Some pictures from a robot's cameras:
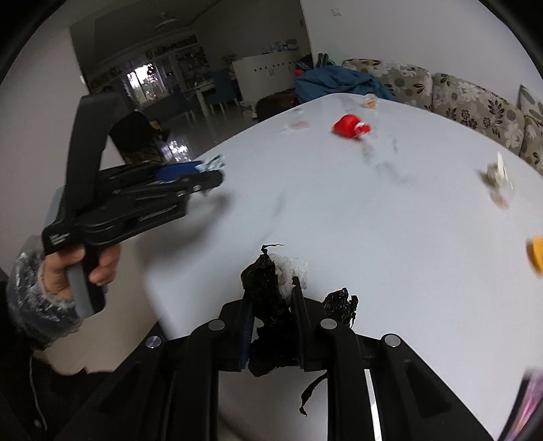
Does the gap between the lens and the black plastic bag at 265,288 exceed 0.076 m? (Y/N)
Y
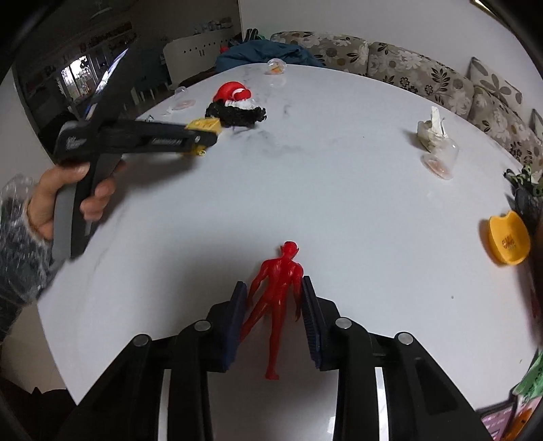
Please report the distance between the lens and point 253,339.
0.115 m
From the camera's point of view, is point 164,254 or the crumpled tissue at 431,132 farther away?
the crumpled tissue at 431,132
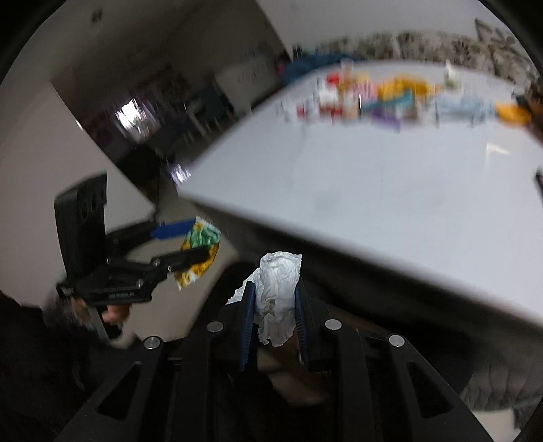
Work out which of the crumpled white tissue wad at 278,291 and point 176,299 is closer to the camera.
the crumpled white tissue wad at 278,291
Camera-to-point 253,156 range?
0.346 m
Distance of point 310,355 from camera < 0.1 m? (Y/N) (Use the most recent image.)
Y
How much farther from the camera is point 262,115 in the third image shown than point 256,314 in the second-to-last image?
0.391 m
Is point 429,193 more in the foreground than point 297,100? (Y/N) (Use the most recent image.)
Y
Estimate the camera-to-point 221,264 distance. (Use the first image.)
0.234 m
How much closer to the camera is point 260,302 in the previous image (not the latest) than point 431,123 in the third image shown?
0.074 m
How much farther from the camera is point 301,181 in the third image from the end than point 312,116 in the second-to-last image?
0.049 m
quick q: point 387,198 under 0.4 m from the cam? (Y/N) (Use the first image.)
Y
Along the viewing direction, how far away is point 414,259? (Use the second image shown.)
0.130 m
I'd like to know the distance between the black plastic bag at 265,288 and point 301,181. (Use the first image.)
0.228 m
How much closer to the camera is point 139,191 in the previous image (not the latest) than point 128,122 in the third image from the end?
1.638 m
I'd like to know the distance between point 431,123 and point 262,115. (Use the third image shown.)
0.437 m
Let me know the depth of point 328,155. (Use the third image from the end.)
0.338 m
